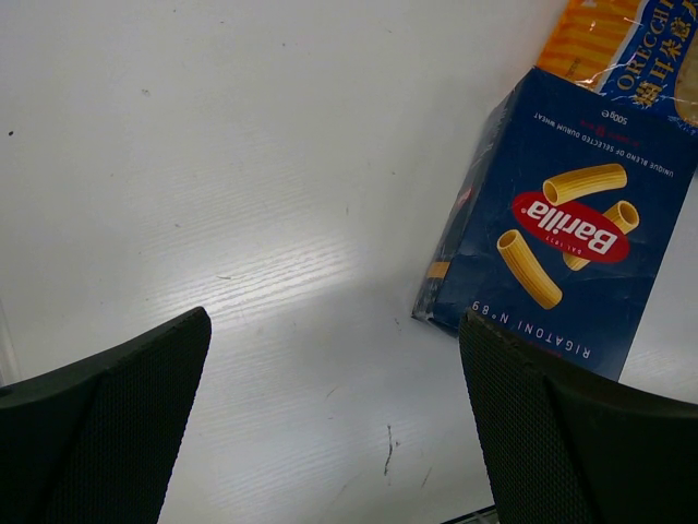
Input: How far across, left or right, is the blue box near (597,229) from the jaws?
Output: right by 7.0 inches
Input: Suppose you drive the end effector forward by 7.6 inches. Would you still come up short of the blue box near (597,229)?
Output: no
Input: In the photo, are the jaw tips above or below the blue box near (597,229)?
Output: below
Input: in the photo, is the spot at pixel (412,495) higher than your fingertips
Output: no
